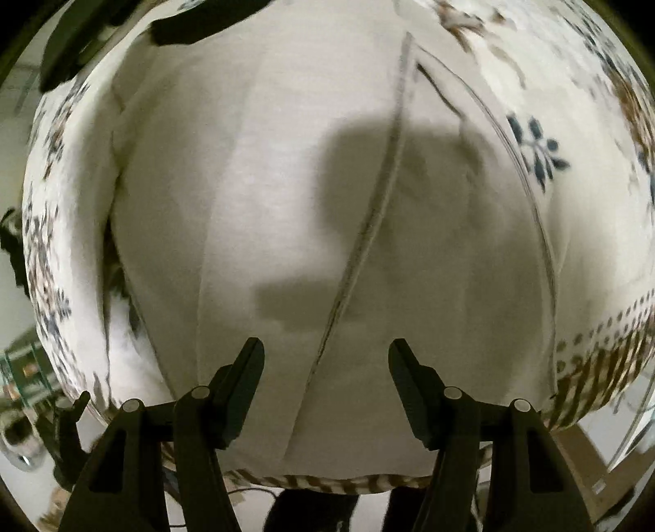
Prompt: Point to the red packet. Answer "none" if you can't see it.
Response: none

